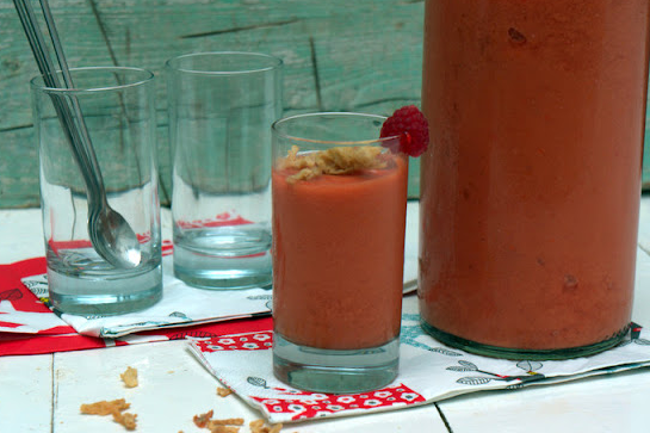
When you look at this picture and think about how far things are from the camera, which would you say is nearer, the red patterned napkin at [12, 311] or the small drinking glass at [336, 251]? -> the small drinking glass
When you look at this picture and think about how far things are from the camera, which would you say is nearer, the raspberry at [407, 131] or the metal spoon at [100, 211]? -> the raspberry
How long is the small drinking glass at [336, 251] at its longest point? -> 4.3 in
